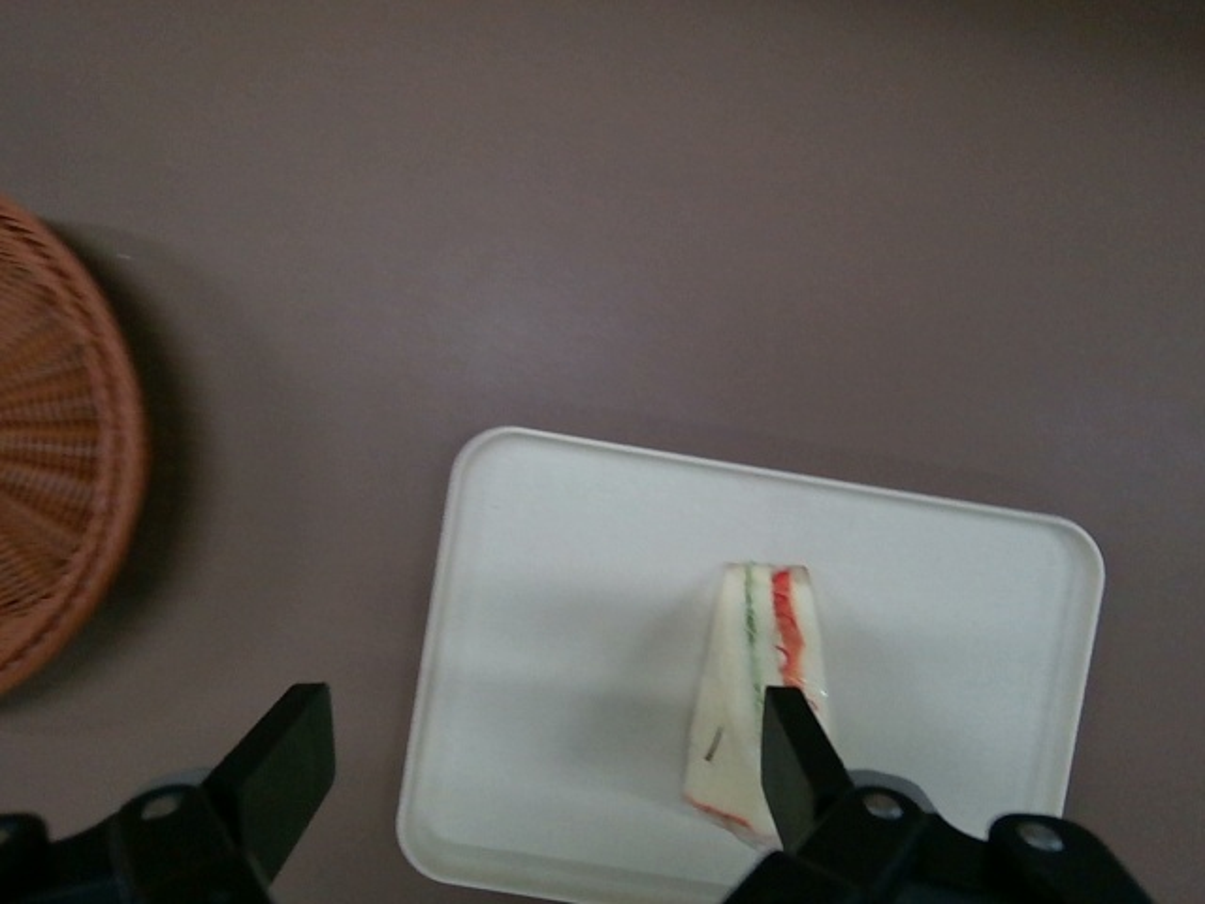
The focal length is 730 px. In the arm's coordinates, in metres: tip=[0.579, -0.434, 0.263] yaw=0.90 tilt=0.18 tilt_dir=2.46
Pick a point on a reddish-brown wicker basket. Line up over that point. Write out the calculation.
Reddish-brown wicker basket: pixel (57, 473)
Where the gripper would land: (583, 558)
Offset right in the image ≈ -0.293 m
Offset up in the image ≈ 0.051 m
Image right, in the arm's axes = (cos(yaw), sin(yaw)) = (cos(0.90), sin(0.90)) = (0.622, 0.783)
Image up, in the arm's axes = (-sin(yaw), cos(yaw)) = (-0.783, 0.622)
Move = offset right · image right + offset up · image up = -0.293 · (0.622, 0.783) + 0.051 · (-0.783, 0.622) = (-0.222, -0.198) m
Goal = tip + move = (0.579, -0.434) + (-0.222, -0.198) = (0.357, -0.632) m
Distance to move = √((-0.222)² + (-0.198)²) = 0.297 m
Lined up before the move (within 0.02 m)? 0.297 ≥ 0.02, so no
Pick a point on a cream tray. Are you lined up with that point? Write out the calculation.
Cream tray: pixel (567, 624)
Where the gripper would land: (583, 558)
Offset right in the image ≈ -0.009 m
Offset up in the image ≈ -0.038 m
Image right, in the arm's axes = (cos(yaw), sin(yaw)) = (cos(0.90), sin(0.90)) = (0.622, 0.783)
Image up, in the arm's axes = (-sin(yaw), cos(yaw)) = (-0.783, 0.622)
Move = offset right · image right + offset up · image up = -0.009 · (0.622, 0.783) + (-0.038) · (-0.783, 0.622) = (0.024, -0.031) m
Goal = tip + move = (0.579, -0.434) + (0.024, -0.031) = (0.603, -0.465) m
Distance to move = √(0.024² + (-0.031)²) = 0.039 m
Lined up (within 0.02 m)? 0.039 ≥ 0.02, so no
